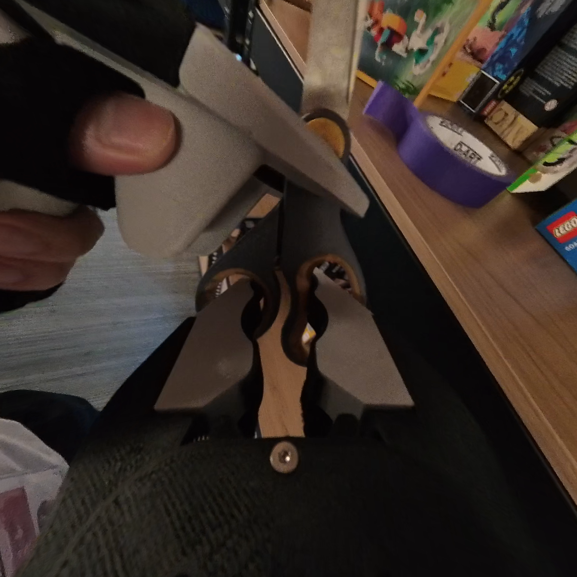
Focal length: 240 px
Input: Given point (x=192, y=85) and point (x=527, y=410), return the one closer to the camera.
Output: Point (x=192, y=85) is closer.
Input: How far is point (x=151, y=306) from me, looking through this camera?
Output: Approximately 1241 millimetres.
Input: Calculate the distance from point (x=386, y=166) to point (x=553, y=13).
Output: It comes to 352 millimetres.
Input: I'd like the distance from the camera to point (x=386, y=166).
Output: Around 188 millimetres.
